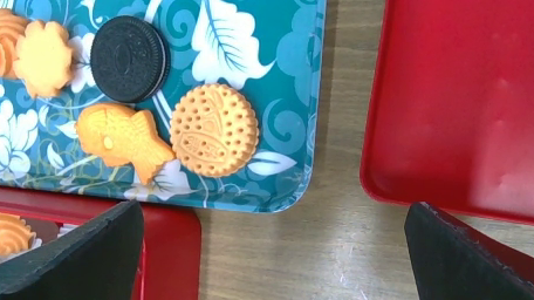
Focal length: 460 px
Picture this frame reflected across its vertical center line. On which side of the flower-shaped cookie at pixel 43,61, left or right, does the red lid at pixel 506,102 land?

Left

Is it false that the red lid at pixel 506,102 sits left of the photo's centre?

Yes

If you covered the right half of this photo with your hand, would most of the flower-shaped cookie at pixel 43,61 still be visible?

Yes

